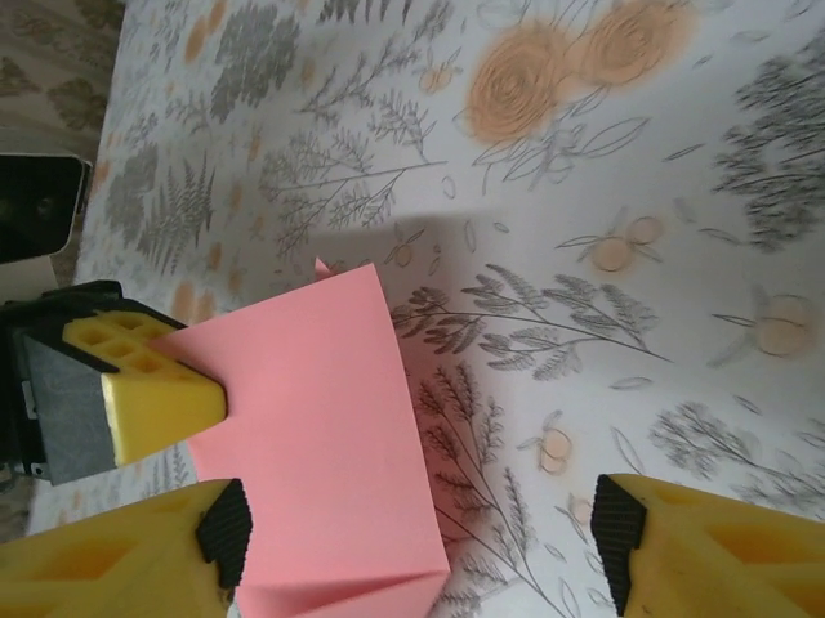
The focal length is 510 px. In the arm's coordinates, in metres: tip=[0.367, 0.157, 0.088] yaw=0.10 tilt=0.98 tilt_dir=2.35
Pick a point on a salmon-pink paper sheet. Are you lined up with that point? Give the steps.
Salmon-pink paper sheet: at (316, 437)
Going straight down, the gripper lands at: (593, 476)
Error right in the image: about -0.081 m
Error up in the image: about 0.013 m
Image right, in the arm's axes = (cos(yaw), sin(yaw)) = (cos(0.10), sin(0.10)) = (0.995, 0.100)
Image up, in the arm's axes = (-sin(yaw), cos(yaw)) = (-0.100, 0.995)
Move = error right * image right + error up * image up = -0.081 * (0.995, 0.100) + 0.013 * (-0.100, 0.995) = (-0.082, 0.005) m
New position = tip + move = (0.367, 0.157) + (-0.082, 0.005) = (0.285, 0.162) m
Length of the move = sqrt((-0.082)^2 + 0.005^2) = 0.082 m
Lined up (within 0.02 m)? 0.082 >= 0.02, so no
